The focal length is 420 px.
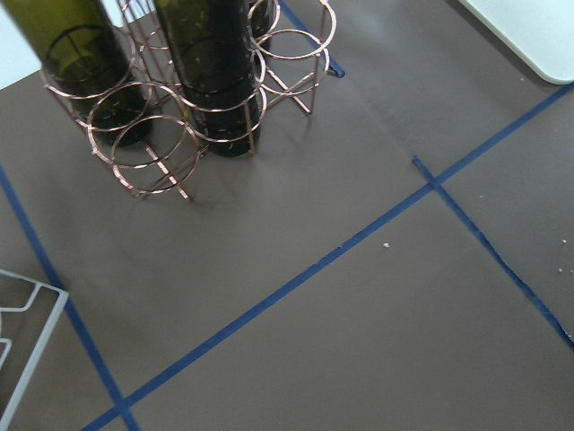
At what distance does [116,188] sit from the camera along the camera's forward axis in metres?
0.467

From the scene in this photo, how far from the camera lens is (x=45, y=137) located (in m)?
0.483

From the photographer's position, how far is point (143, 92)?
46.4 cm

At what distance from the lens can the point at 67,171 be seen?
1.544 ft

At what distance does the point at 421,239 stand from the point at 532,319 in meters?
0.139

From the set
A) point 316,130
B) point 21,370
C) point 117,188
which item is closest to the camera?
point 21,370

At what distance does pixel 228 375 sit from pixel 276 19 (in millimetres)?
421

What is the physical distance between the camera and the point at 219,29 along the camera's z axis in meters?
0.335

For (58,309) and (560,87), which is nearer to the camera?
(58,309)

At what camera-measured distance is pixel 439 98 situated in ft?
1.697

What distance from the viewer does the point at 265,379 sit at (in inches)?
16.17

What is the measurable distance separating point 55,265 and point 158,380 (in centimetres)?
16.3

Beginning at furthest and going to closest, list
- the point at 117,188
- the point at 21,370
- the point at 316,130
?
the point at 316,130 > the point at 117,188 > the point at 21,370

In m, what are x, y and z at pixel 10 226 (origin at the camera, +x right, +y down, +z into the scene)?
(-0.299, 0.009, 0.449)

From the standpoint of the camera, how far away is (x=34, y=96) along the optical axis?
49.9 centimetres

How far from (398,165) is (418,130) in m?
0.054

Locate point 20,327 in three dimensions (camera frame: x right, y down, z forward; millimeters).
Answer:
(-267, 109, 415)

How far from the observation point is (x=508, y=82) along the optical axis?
0.528 meters

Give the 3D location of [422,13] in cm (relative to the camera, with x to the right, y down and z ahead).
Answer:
(18.1, -27.2, 55.6)

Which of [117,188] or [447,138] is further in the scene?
[447,138]

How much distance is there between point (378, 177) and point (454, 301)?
0.518ft

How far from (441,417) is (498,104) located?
0.370 m

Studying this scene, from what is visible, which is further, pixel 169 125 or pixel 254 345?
pixel 169 125
